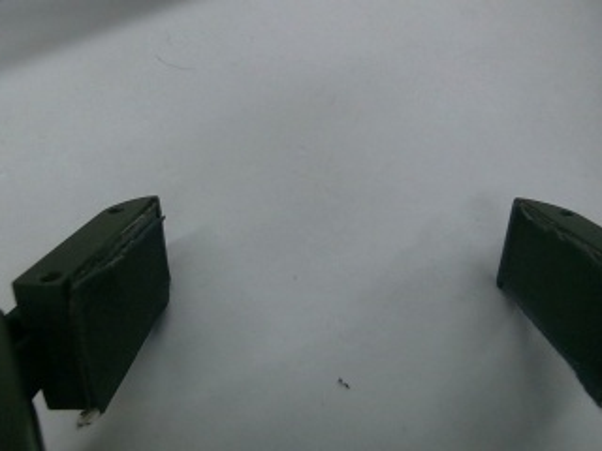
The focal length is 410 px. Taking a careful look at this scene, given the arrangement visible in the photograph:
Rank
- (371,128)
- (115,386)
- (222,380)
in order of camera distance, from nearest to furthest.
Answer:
(115,386), (222,380), (371,128)

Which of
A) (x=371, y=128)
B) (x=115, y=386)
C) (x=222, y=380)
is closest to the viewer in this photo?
(x=115, y=386)

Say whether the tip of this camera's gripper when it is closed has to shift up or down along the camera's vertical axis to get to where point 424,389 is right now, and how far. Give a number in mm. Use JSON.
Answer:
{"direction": "down", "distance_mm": 36}

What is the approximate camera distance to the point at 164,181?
0.349 feet

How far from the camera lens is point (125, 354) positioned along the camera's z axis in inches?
2.97

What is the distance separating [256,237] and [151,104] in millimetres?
57

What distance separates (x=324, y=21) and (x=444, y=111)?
0.05m

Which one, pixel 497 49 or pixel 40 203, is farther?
pixel 497 49

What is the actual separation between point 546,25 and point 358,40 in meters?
0.07

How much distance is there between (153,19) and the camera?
14.2 centimetres

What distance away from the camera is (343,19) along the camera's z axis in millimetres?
138

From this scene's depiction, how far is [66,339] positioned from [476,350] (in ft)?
0.28

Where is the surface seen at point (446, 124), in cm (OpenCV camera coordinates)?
(4.2, -2.9, 11.5)

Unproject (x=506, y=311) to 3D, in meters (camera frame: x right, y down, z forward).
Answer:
(0.049, 0.021, 0.097)

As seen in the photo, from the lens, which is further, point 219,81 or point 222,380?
point 219,81

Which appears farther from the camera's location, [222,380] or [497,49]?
[497,49]

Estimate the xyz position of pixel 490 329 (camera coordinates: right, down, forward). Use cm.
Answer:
(4.6, 2.6, 9.9)

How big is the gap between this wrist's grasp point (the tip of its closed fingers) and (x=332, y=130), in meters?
0.03

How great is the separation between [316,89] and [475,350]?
8.5 centimetres

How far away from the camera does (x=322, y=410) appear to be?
9.1 centimetres

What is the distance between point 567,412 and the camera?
0.274 feet

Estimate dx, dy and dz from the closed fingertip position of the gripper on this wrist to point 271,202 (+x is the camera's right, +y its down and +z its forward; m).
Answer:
(-0.020, -0.009, 0.002)

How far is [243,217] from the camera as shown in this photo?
0.11 meters

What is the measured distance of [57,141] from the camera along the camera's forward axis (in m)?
0.12

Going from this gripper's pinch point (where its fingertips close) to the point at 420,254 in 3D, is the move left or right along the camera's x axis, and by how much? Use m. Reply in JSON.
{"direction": "right", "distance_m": 0.019}

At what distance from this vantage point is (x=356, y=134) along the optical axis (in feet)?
0.38

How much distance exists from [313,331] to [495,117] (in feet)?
0.27
